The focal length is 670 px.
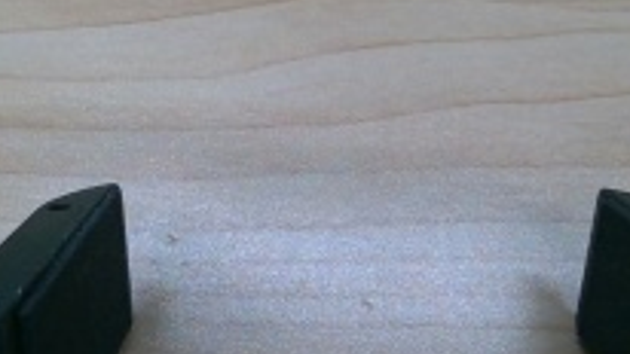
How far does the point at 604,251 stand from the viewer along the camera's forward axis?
8.4 centimetres

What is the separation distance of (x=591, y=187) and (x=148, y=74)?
3.23 inches

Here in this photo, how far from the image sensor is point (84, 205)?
81 mm

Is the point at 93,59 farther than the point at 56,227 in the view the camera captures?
Yes

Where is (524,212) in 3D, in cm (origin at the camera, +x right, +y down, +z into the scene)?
(3.5, 0.6, 11.1)

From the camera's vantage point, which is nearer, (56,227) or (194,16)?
(56,227)

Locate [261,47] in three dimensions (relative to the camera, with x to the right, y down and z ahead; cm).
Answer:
(-1.0, -2.5, 12.9)

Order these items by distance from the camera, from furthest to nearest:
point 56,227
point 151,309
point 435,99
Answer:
point 435,99 → point 151,309 → point 56,227

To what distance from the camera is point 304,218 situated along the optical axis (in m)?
0.110

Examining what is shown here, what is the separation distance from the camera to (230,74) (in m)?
0.126

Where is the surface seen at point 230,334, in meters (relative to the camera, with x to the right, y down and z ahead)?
(-0.013, 0.024, 0.100)

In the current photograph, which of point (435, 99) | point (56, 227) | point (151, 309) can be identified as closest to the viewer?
point (56, 227)

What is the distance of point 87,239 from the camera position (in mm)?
75

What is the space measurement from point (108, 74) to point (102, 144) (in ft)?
0.052

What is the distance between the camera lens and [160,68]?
0.415 ft

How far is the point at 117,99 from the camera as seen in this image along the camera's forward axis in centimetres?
12.3

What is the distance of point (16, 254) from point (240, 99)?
61mm

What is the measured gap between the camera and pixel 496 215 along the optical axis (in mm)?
111

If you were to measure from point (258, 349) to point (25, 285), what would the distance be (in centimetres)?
4.4

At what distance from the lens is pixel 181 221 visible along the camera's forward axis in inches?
4.32

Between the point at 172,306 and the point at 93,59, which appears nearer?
the point at 172,306

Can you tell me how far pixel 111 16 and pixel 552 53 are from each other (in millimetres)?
87
